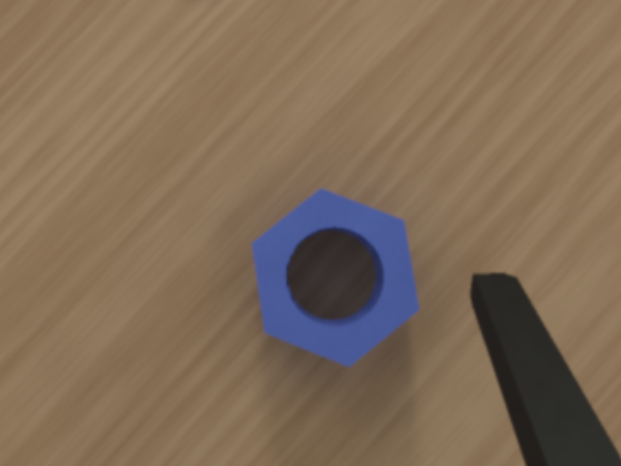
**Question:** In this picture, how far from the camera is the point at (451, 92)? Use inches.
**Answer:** About 7.0 in.

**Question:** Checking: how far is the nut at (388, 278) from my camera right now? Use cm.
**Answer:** I'd estimate 15.9 cm.

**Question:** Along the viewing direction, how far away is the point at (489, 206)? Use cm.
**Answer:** Its depth is about 17.7 cm.

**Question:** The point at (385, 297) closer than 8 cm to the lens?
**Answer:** no

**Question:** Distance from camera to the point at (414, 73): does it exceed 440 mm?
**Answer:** no

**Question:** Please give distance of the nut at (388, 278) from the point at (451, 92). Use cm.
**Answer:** Just about 4.9 cm.

